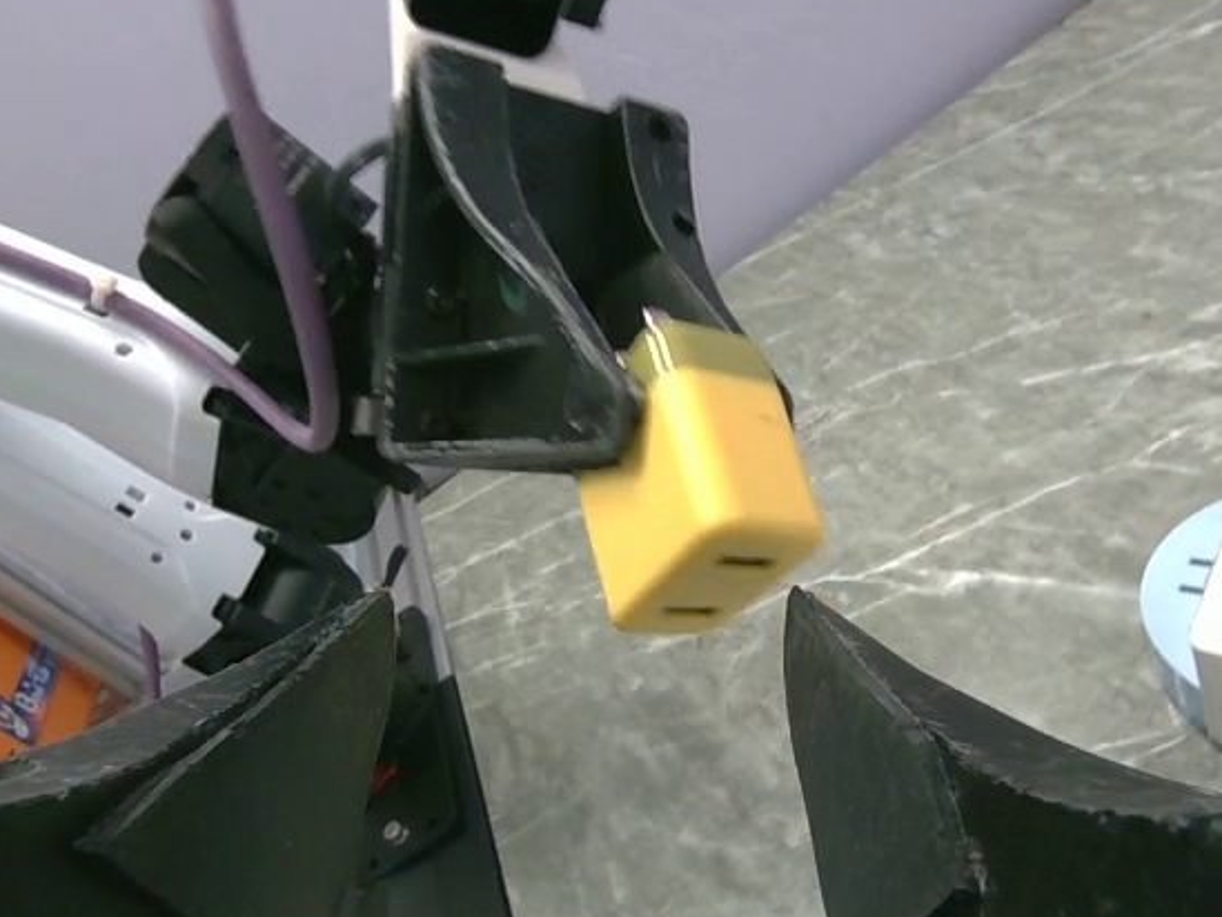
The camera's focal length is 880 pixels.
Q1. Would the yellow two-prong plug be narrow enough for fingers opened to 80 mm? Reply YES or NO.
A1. YES.

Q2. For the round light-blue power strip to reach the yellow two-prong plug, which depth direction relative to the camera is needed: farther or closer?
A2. Closer.

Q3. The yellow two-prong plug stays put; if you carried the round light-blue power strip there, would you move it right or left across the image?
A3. Left.

